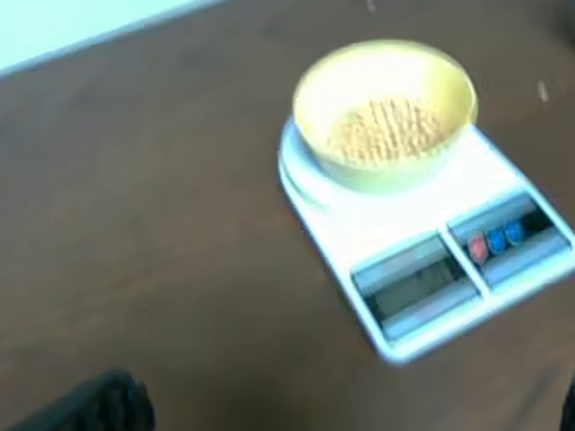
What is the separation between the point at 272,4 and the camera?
60.7 cm

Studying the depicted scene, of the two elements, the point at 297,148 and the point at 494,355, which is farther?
the point at 297,148

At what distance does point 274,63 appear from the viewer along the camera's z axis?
53.2cm

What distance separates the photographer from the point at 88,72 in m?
0.57

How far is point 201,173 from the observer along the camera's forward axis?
1.474 ft

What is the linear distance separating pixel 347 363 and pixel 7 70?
48.0cm

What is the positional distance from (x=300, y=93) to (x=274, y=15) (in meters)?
0.27

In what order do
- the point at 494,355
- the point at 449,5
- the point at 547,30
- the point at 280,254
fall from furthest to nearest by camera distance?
the point at 449,5 > the point at 547,30 > the point at 280,254 > the point at 494,355

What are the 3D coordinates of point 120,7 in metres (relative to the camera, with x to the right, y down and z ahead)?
(-0.175, -0.221, 0.596)

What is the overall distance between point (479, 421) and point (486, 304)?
68 mm

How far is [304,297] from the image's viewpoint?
36.0cm

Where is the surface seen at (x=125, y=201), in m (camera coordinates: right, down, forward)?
(-0.125, -0.011, 0.443)

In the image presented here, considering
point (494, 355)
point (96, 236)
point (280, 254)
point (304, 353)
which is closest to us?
point (494, 355)

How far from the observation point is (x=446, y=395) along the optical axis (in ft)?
0.99

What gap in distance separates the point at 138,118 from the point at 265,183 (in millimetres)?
153

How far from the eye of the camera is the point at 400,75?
0.39m

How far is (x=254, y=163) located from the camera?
1.472 feet

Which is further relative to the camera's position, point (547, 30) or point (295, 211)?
point (547, 30)

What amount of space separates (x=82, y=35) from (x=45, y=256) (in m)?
0.29

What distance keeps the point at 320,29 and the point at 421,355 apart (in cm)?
37.4

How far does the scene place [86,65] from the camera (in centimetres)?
57.7

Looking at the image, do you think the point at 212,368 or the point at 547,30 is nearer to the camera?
the point at 212,368

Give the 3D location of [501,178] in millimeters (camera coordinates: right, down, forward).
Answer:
(152, -27, 367)
